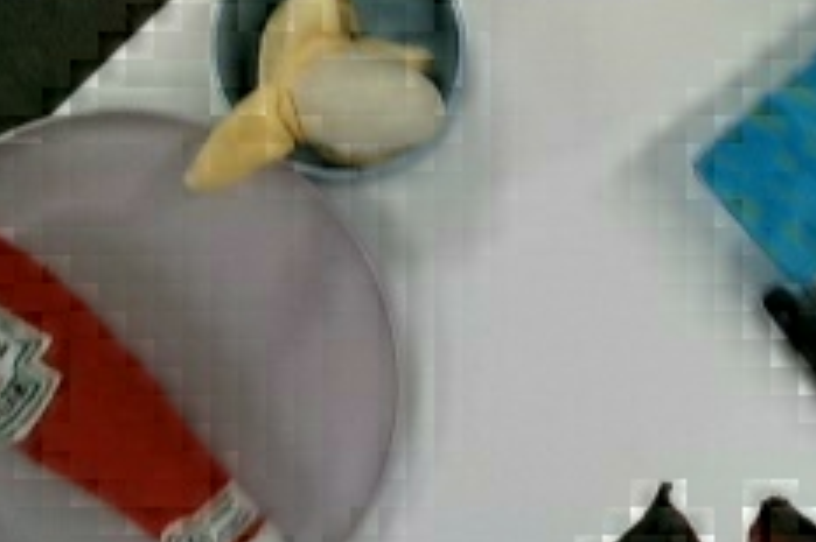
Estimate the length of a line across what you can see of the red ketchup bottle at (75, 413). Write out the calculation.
True size: about 6.2 cm
Endpoints: (39, 463), (124, 348)
Size in pixels = sqrt((124 - 39)^2 + (463 - 348)^2) = 143 px
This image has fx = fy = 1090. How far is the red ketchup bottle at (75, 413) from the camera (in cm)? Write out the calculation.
Depth = focal length * true size / size in pixels = 1090 * 6.2 / 143 = 47.3 cm
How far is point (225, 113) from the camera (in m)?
0.496
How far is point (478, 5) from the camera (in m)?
0.515
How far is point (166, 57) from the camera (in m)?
0.513
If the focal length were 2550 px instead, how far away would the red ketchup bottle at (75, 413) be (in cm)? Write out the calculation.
Depth = focal length * true size / size in pixels = 2550 * 6.2 / 143 = 110.6 cm
